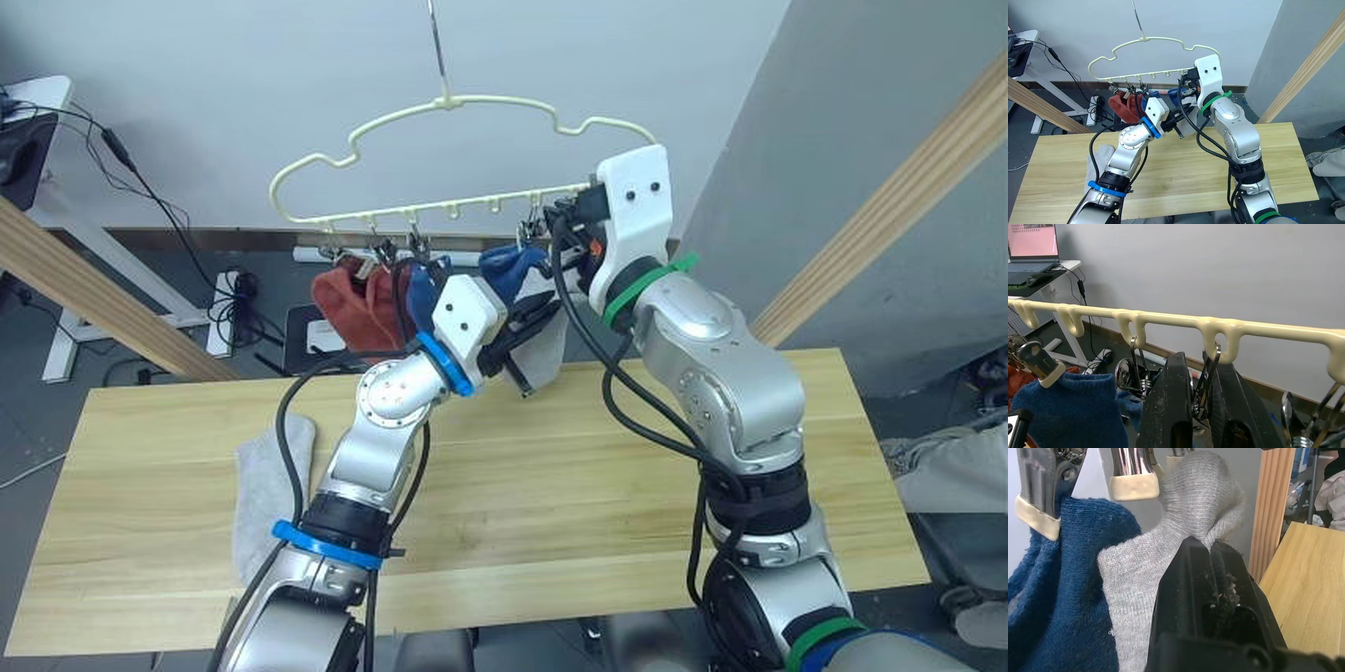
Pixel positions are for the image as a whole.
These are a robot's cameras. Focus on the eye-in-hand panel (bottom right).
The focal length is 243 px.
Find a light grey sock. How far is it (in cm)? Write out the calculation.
Location: (1188, 510)
Edges: (1113, 626), (1221, 457)
Size in pixels = sqrt((1221 - 1113)^2 + (626 - 457)^2) = 201 px
Real size: about 8.2 cm
Depth = focal length * real size / size in pixels = 243 * 8.2 / 201 = 9.9 cm
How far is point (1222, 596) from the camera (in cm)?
6.6
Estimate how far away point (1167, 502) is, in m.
0.106
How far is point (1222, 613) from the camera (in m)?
0.063
